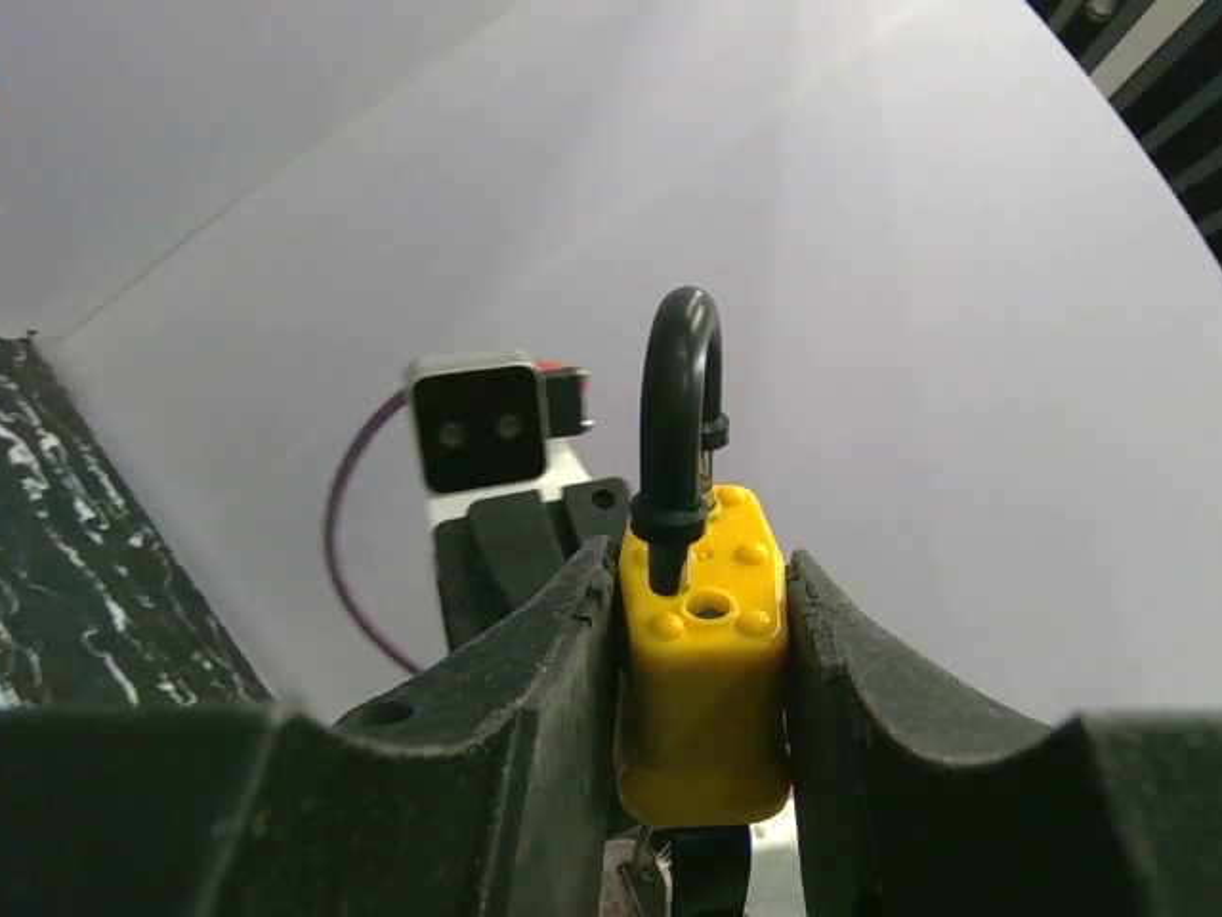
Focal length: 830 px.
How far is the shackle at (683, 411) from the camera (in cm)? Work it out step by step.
Physical size ≈ 4.4 cm
Edge pixels: (670, 595), (693, 287)
Apparent size = √((693 - 670)² + (595 - 287)²) = 309 px
Distance from the camera = focal length · physical size / apparent size = 830 · 4.4 / 309 = 11.8 cm
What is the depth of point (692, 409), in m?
0.111
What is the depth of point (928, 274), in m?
0.772
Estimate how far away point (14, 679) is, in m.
0.529
